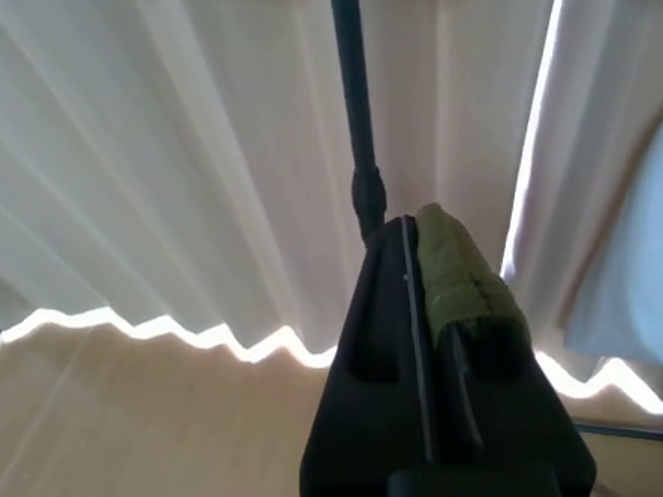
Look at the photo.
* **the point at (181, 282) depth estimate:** 45.3 inches
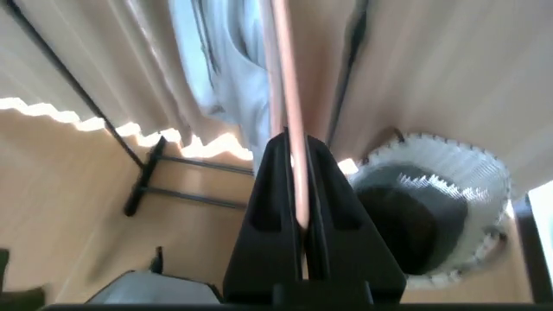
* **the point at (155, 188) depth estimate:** 45.3 inches
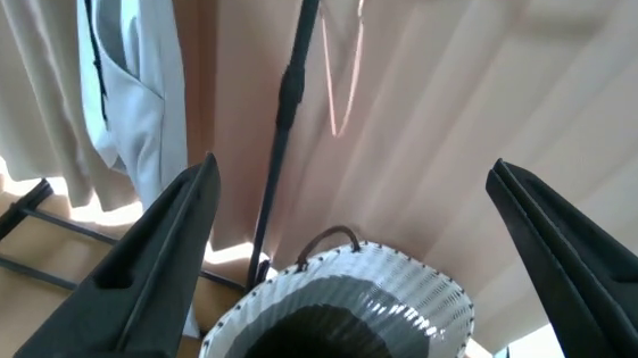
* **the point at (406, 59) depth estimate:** 26.3 inches
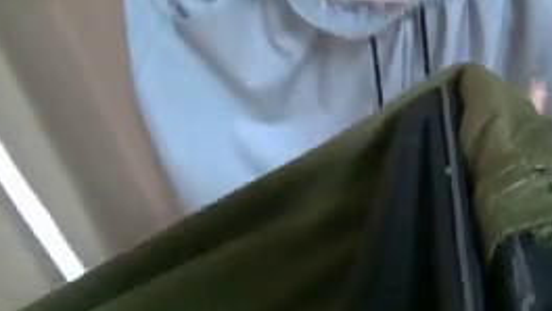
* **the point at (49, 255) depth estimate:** 32.9 inches
